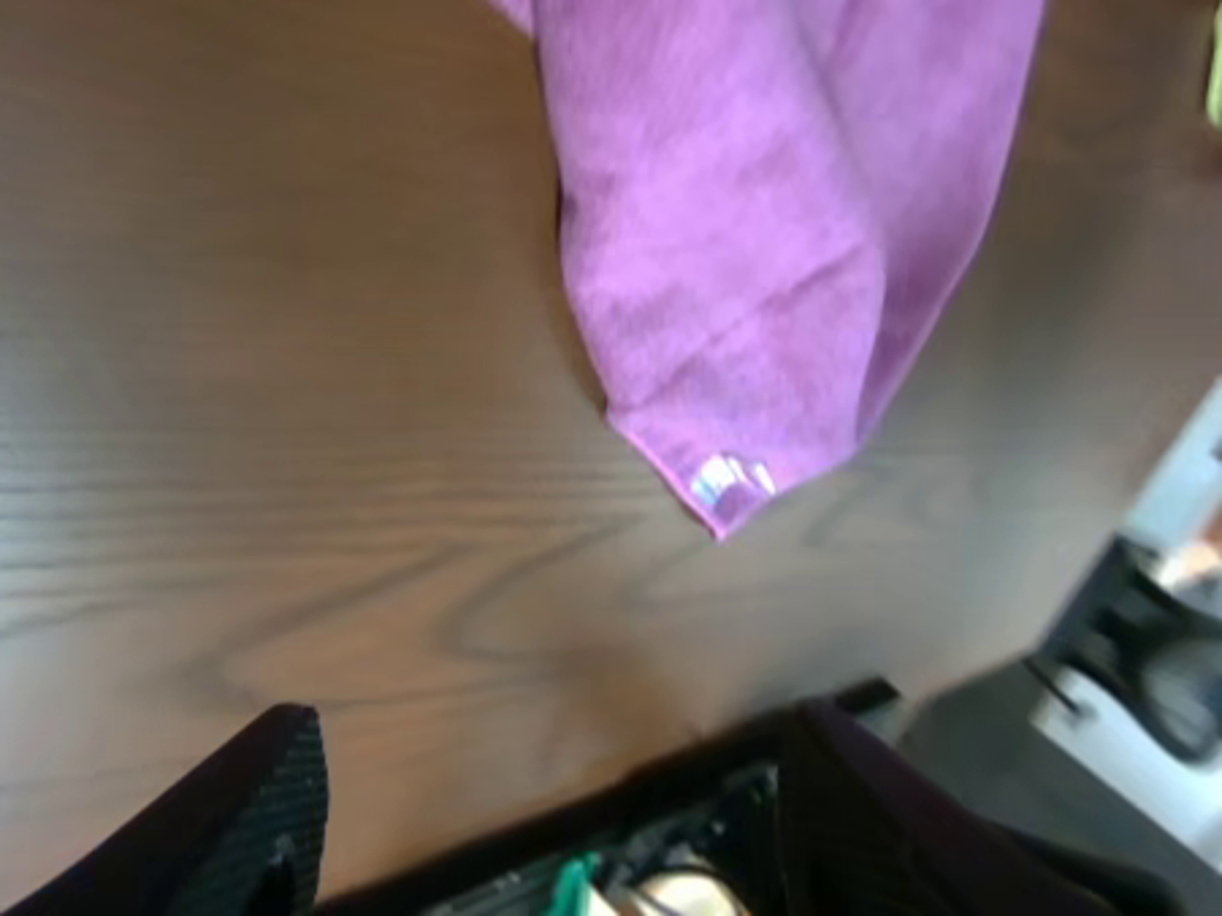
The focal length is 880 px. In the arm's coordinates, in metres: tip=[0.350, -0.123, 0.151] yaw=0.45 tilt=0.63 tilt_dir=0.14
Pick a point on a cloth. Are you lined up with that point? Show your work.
Cloth: at (784, 77)
Where the gripper would land, going straight down: (140, 231)
Offset right in the image: about 0.154 m
Offset up in the image: about 0.024 m
Image right, in the arm's axes = (cos(yaw), sin(yaw)) = (cos(0.45), sin(0.45)) = (0.900, 0.435)
Image up, in the arm's axes = (-sin(yaw), cos(yaw)) = (-0.435, 0.900)
Move = offset right * image right + offset up * image up = 0.154 * (0.900, 0.435) + 0.024 * (-0.435, 0.900) = (0.128, 0.089) m
Target = tip + move = (0.350, -0.123) + (0.128, 0.089) = (0.478, -0.034) m
Distance to move = sqrt(0.128^2 + 0.089^2) = 0.156 m
Lined up (within 0.02 m)? 0.156 >= 0.02, so no
